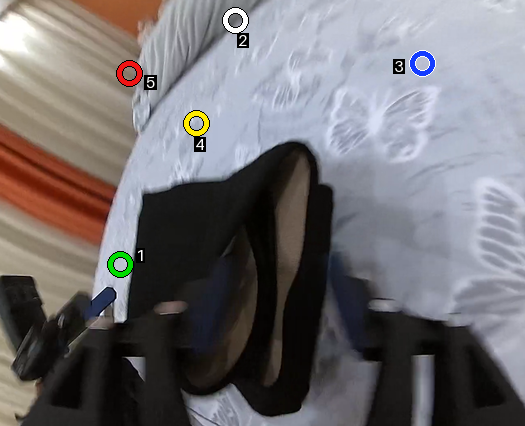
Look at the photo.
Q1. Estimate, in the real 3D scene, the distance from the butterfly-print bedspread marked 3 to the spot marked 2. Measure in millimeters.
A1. 847 millimeters.

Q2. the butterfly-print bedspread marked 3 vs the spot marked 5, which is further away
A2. The spot marked 5.

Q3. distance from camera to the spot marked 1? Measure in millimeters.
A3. 578 millimeters.

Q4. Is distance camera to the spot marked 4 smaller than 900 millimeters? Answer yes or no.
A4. Yes.

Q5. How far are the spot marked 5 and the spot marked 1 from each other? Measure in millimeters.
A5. 1947 millimeters.

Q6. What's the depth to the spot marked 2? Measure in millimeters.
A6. 732 millimeters.

